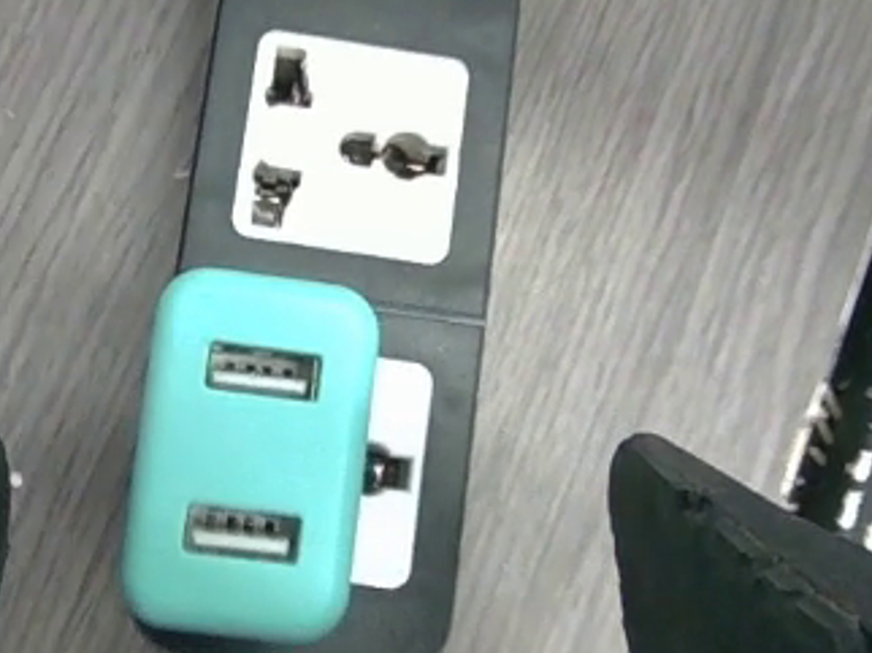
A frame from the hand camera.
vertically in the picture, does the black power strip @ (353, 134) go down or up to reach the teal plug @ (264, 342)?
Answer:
down
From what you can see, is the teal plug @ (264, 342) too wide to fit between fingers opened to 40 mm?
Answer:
nope
